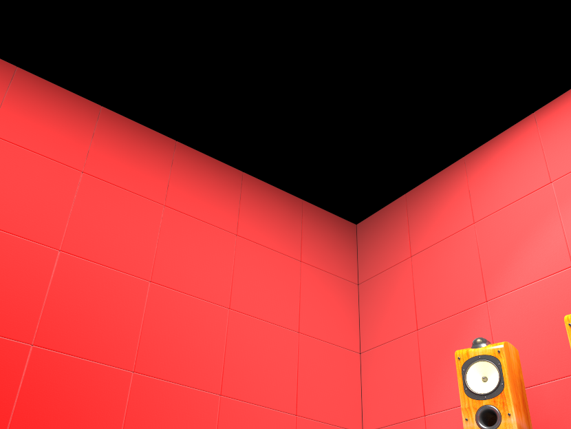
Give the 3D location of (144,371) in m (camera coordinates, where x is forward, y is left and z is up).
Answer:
(3.01, 0.70, -0.78)

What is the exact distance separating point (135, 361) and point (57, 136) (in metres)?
1.30

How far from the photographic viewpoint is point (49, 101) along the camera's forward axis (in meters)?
3.38

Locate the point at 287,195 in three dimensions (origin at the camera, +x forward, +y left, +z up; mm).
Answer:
(4217, -16, 133)

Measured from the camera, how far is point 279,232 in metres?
4.01

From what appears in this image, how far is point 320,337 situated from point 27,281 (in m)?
1.79

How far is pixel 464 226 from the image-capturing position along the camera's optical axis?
3.62 m

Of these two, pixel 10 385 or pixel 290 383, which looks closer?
pixel 10 385

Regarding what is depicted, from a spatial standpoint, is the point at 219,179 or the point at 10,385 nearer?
the point at 10,385

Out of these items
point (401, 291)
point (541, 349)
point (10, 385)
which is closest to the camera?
point (10, 385)

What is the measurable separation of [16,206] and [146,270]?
28.8 inches

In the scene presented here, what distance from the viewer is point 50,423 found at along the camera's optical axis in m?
2.65

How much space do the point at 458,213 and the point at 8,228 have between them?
250 cm

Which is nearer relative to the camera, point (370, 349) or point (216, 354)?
point (216, 354)

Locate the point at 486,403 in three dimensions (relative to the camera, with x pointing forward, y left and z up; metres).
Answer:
(2.40, -0.78, -0.74)

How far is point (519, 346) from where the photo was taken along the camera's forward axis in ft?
9.90

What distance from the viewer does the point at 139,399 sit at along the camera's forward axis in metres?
2.93

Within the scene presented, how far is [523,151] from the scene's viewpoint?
346cm

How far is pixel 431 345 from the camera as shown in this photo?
3.49 m

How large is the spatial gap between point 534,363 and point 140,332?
1924 millimetres

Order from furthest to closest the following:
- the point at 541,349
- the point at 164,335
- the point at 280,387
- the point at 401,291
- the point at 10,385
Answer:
the point at 401,291 > the point at 280,387 > the point at 164,335 > the point at 541,349 > the point at 10,385

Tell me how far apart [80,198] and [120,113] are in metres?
0.69

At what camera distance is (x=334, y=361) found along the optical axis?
3.79 metres
